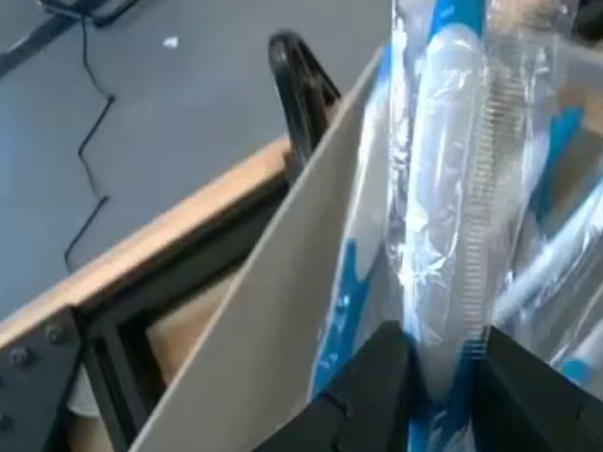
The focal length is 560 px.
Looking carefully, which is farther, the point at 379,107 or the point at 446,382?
the point at 379,107

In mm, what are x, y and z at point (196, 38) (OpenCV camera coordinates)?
(-260, -477, 1509)

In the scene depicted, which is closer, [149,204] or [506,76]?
[506,76]

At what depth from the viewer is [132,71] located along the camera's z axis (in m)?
1.560

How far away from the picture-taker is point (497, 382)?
7.7 cm

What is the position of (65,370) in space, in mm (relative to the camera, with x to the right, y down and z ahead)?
(-102, 64, 259)

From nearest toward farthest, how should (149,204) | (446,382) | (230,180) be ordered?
(446,382)
(230,180)
(149,204)

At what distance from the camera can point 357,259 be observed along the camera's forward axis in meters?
0.161

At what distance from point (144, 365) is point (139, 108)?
1348 mm

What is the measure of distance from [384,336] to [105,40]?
1704mm

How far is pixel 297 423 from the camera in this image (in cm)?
6.7

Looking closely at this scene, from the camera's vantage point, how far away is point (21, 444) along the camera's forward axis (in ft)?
0.843

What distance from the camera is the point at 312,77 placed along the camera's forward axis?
246 millimetres

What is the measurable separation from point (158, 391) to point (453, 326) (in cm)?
18.9

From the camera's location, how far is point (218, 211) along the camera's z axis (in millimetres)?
253

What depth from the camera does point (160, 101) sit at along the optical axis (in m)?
1.492

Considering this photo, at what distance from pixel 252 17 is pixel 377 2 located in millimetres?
325

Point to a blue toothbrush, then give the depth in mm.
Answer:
[441, 208], 94 mm
